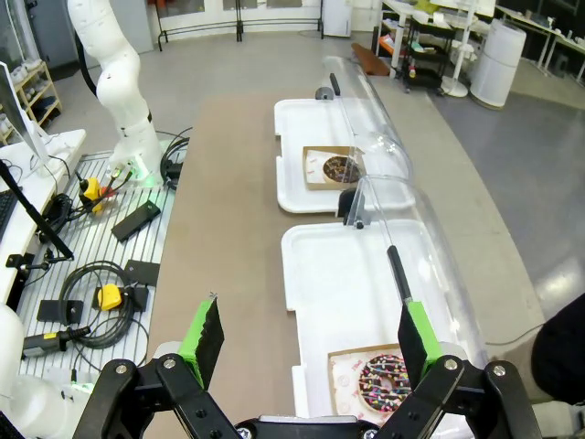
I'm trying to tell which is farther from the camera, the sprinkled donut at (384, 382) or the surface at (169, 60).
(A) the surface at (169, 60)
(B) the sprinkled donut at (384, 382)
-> A
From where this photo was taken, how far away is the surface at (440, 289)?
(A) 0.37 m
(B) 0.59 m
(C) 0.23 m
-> B
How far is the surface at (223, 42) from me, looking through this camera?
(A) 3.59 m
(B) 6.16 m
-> A
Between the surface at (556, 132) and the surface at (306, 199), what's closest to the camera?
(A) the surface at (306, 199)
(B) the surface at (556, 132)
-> A
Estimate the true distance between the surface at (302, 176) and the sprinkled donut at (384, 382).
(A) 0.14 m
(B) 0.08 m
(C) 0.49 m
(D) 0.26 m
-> C
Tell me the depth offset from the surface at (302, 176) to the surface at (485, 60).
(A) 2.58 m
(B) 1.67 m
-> B
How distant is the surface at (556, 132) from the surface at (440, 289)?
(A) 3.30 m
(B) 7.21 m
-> A
